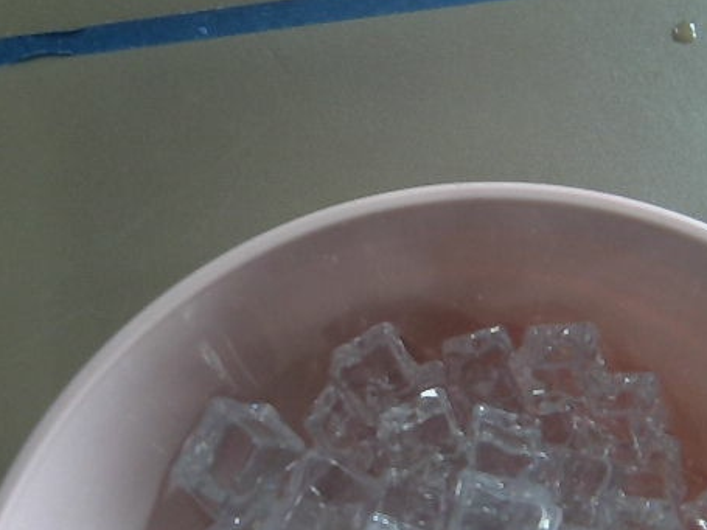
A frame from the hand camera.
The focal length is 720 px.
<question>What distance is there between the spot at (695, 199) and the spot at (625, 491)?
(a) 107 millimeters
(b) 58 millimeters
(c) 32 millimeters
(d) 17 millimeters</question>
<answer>a</answer>
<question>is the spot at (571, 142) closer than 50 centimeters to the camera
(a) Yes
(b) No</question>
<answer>a</answer>
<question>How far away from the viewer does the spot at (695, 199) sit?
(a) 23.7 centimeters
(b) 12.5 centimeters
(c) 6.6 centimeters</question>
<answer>a</answer>
